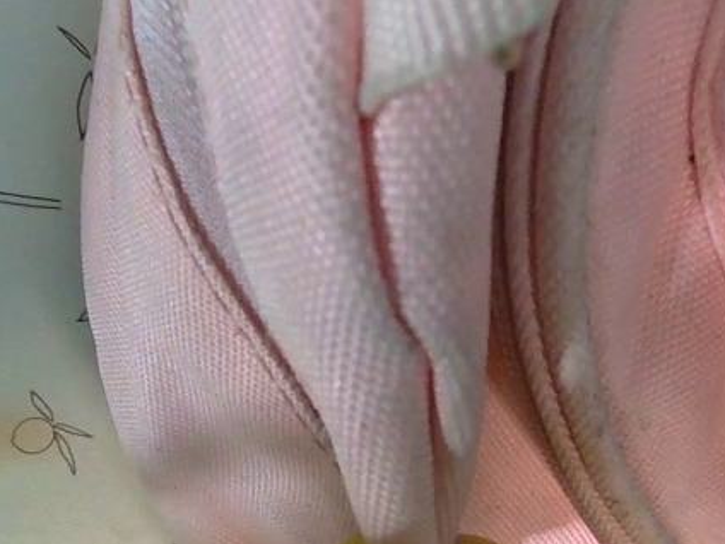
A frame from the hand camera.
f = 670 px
The distance between the lens and point (501,440) is 9 cm.
The camera is separated from point (462,447) by 7 cm.
Straight-line distance, point (544,498) to point (700,156): 5 cm.
The camera is separated from point (544,498) by 9 cm.
Taking depth into account, point (705,433) and point (640,201) are 4 cm apart.
